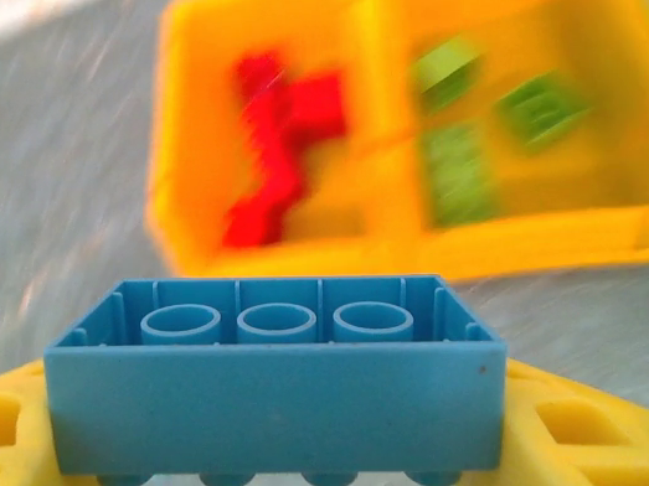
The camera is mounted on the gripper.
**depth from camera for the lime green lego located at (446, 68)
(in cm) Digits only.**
27.2

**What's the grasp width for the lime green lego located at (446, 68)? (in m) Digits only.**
0.036

